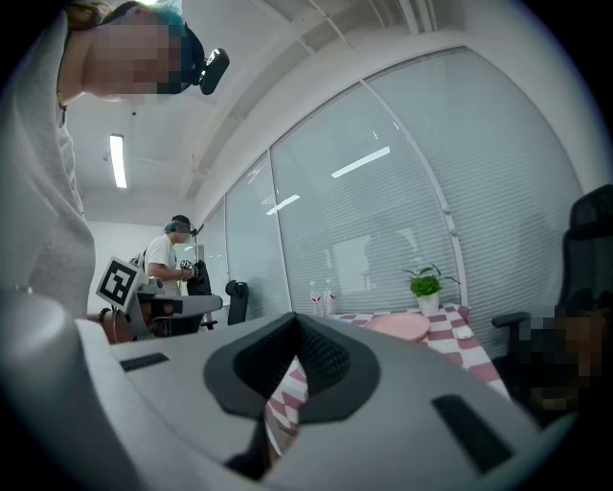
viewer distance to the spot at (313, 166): 39.6 inches
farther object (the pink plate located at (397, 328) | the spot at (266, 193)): the spot at (266, 193)
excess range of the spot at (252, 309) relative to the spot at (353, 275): 26.0 inches
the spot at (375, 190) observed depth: 29.1 inches
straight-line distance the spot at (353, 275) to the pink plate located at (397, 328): 15.5 inches
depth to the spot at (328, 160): 36.7 inches
